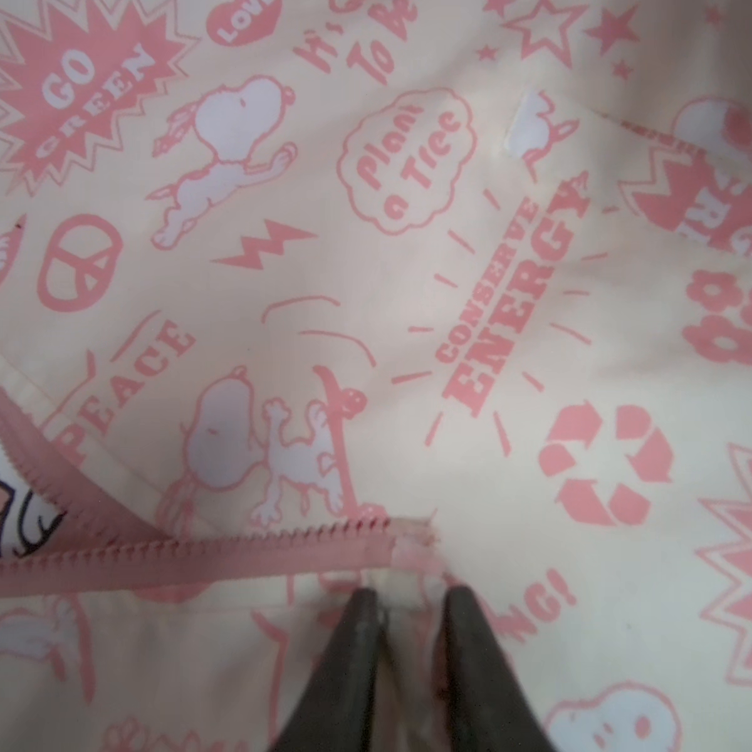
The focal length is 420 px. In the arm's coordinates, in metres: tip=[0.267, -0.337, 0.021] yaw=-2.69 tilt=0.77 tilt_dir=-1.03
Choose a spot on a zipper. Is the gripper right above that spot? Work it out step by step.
Zipper: pixel (151, 559)
Where the gripper would land: (406, 610)
Error right in the picture: about -0.063 m
Error up in the picture: about 0.010 m
Picture right, in the arm's axes = (cos(yaw), sin(yaw)) = (cos(-2.69), sin(-2.69)) = (-0.900, -0.436)
Picture up, in the arm's axes = (-sin(yaw), cos(yaw)) = (0.436, -0.900)
Move = error right * picture right + error up * picture up = -0.063 * (-0.900, -0.436) + 0.010 * (0.436, -0.900) = (0.061, 0.018) m
New position = tip + move = (0.267, -0.337) + (0.061, 0.018) = (0.328, -0.319) m
Length of the move = sqrt(0.061^2 + 0.018^2) = 0.064 m
Lined up (within 0.02 m)? 0.064 >= 0.02, so no
